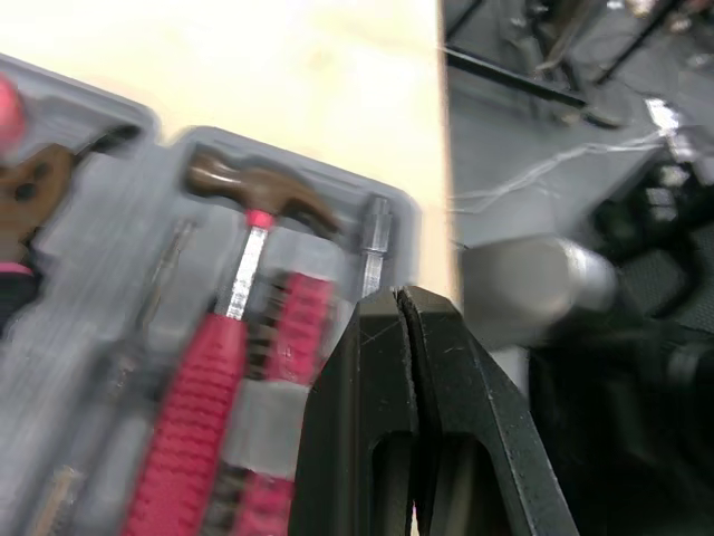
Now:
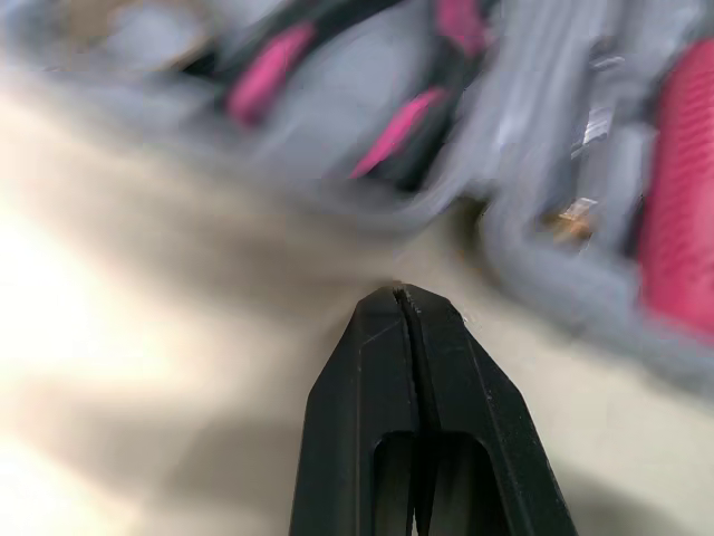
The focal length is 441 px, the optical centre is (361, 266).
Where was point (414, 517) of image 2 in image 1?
on the gripper
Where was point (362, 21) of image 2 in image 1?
out of view
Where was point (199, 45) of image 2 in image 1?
out of view
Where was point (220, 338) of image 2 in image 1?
out of view
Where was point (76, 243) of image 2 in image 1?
out of view
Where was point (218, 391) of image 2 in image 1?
out of view
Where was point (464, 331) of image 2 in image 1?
on the gripper
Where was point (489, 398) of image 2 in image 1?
on the gripper
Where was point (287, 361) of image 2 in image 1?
out of view
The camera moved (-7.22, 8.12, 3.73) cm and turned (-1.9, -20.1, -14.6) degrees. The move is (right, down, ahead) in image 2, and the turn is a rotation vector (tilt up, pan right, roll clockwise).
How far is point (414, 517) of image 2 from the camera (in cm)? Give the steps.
In image 1: it moves with the camera, so can't triangulate
Depth ~ 6.5 cm
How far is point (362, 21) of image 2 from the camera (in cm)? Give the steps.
In image 1: out of view, so can't triangulate
Depth ~ 12.4 cm
